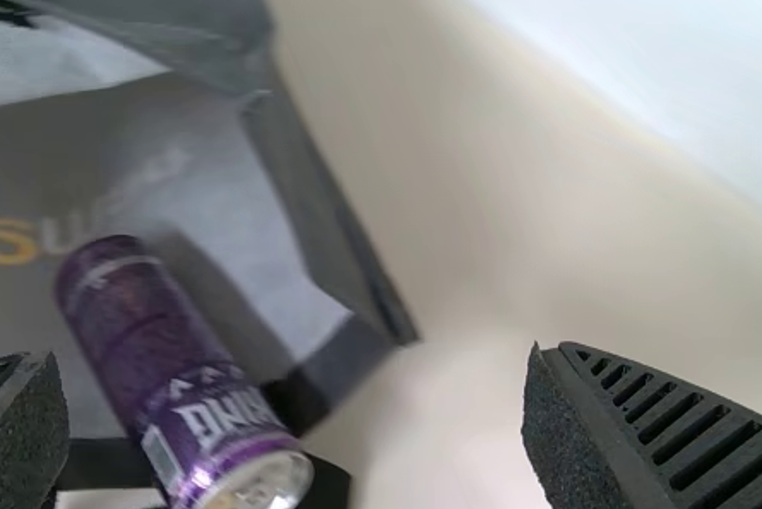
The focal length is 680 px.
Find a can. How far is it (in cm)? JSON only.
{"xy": [233, 473], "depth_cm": 26.4}
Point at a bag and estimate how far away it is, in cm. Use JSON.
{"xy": [28, 84], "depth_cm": 21.5}
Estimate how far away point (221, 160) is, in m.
0.384
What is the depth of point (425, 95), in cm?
42.3
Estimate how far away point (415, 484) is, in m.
0.323
